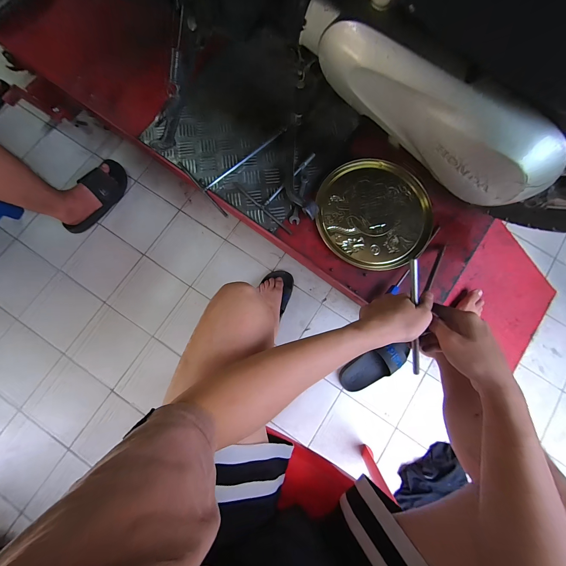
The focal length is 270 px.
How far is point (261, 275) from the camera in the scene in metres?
0.911

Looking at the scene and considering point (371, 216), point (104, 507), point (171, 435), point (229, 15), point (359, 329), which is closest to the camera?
point (104, 507)

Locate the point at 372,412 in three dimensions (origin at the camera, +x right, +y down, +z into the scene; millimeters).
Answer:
(275, 399, 821)

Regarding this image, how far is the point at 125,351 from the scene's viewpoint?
84.7 cm

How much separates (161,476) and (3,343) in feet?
3.442

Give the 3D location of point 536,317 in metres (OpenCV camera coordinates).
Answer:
(0.819, 0.111, 0.865)

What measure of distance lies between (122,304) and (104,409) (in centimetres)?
32.3

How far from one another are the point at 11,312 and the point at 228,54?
1.038m

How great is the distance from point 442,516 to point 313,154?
0.678 meters

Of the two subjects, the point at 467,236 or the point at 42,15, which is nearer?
the point at 467,236

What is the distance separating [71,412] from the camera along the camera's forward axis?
2.698 feet

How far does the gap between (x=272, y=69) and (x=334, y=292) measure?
0.640m

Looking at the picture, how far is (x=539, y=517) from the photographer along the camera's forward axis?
0.264 metres

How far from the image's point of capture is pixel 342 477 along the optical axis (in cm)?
45.9

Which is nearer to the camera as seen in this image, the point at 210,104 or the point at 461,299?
the point at 210,104

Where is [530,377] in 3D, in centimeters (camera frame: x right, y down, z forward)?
(79.1, 30.4, 85.6)

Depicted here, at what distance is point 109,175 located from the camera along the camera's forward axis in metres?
0.933

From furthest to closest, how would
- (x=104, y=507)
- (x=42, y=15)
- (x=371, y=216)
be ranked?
1. (x=42, y=15)
2. (x=371, y=216)
3. (x=104, y=507)

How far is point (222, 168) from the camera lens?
0.627 metres

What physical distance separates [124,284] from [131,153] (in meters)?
0.496

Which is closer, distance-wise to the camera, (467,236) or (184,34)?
(184,34)

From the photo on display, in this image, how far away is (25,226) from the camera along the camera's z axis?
3.102ft

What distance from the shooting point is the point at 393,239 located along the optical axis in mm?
594
